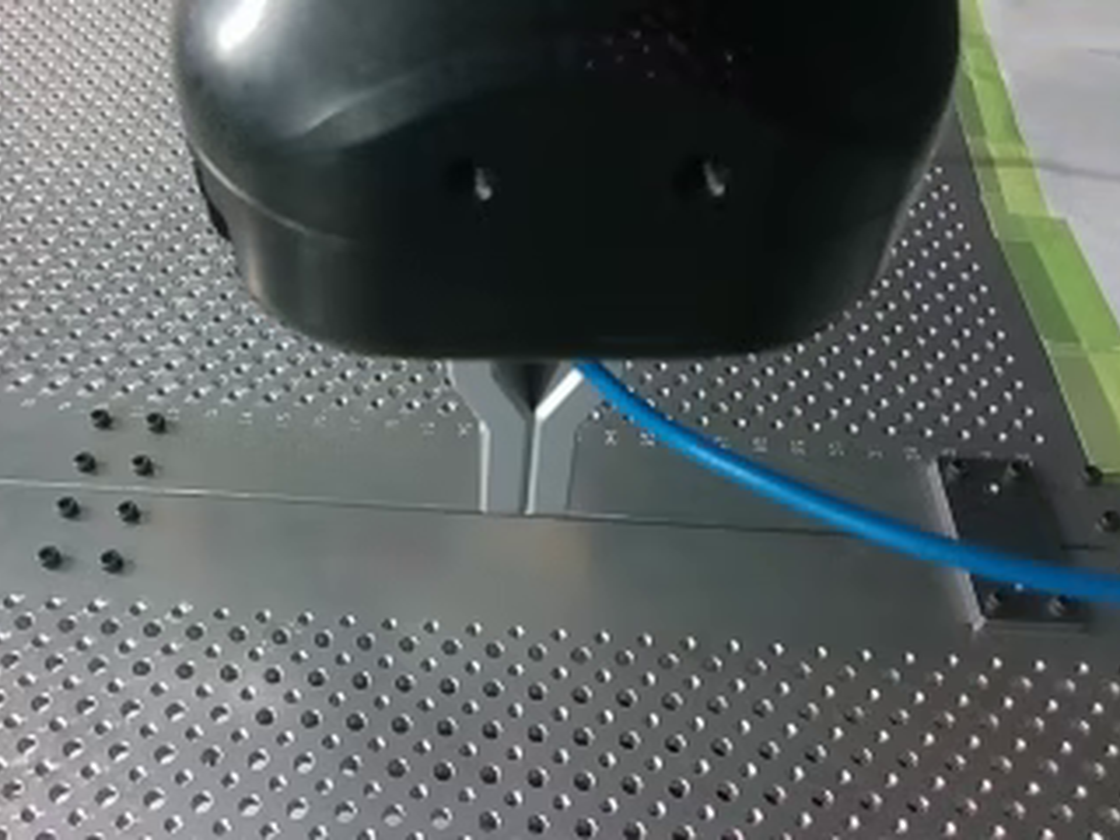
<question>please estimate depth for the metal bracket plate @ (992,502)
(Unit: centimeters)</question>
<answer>54.5</answer>
